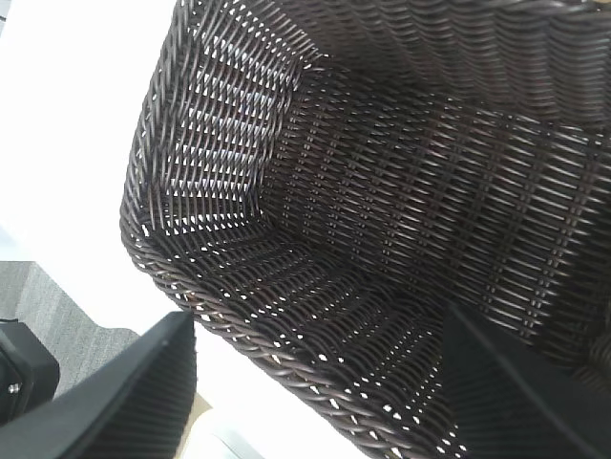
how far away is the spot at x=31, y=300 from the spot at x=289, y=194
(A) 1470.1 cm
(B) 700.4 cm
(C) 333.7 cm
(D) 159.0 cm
D

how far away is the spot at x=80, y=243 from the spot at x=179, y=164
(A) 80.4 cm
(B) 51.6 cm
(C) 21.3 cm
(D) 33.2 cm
C

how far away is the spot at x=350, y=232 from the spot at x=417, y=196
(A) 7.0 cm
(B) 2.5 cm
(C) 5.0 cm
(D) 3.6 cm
C

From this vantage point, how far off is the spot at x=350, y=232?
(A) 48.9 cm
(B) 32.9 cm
B

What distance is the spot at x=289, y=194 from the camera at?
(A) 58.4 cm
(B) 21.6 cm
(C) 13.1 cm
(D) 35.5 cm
D

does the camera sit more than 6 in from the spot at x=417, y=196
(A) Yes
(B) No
A

